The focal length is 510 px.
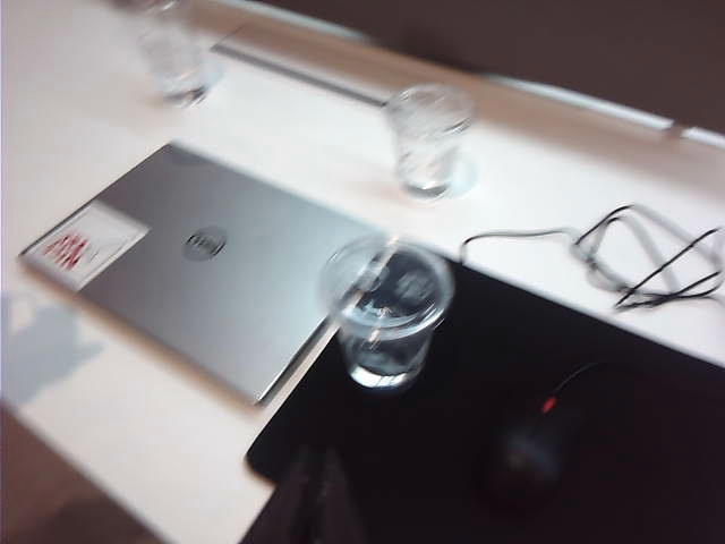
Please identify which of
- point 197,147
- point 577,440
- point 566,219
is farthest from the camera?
point 197,147

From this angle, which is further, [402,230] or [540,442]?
[402,230]

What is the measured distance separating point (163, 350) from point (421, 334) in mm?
265

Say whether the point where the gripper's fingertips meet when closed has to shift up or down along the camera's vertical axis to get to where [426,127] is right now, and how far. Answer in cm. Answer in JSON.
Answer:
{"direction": "up", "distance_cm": 18.4}

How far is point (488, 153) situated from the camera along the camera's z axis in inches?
26.14

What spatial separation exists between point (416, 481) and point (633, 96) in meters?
0.554

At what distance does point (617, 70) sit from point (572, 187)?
16.8 cm

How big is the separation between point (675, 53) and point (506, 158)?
216 mm

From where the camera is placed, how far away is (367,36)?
2.750 feet

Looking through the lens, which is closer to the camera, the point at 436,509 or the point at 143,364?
the point at 436,509

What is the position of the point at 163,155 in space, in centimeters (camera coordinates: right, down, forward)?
(-25.7, -14.3, 64.8)

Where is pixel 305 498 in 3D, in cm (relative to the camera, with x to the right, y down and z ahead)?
(-1.1, 3.9, 8.8)

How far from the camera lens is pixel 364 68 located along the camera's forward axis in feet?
2.649

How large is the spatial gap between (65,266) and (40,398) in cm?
14.1

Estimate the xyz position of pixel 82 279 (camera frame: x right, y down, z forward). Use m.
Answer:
(-0.291, 0.009, 0.525)

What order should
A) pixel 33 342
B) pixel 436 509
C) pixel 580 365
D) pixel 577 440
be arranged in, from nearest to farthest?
pixel 436 509, pixel 577 440, pixel 580 365, pixel 33 342

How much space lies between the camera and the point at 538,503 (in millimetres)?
380

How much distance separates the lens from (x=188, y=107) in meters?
0.752

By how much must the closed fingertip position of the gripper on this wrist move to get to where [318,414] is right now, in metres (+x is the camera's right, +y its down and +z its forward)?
(-0.034, 0.086, 0.346)

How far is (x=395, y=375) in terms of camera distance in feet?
1.397

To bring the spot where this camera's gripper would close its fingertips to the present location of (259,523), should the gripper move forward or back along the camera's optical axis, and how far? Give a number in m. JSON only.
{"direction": "back", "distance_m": 0.017}

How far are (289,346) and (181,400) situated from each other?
105 millimetres

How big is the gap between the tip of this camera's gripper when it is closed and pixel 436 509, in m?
0.333

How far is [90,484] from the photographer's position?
1.356 feet

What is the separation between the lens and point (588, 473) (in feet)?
1.322

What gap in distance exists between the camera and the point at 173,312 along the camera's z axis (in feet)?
1.624

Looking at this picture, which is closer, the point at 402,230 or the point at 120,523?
the point at 120,523
